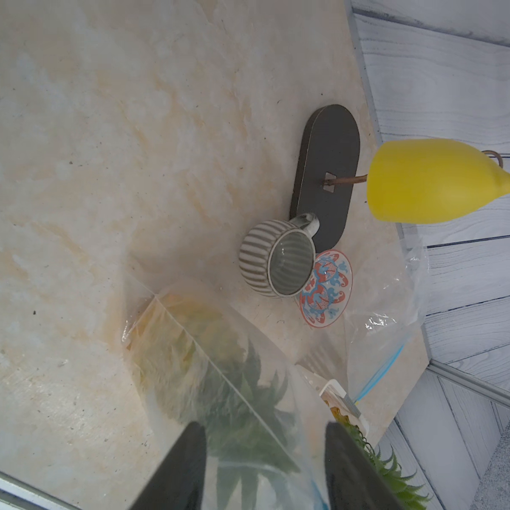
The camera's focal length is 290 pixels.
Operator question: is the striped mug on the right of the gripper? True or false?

true

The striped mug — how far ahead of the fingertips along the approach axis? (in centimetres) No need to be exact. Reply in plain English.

27 centimetres from the fingertips.

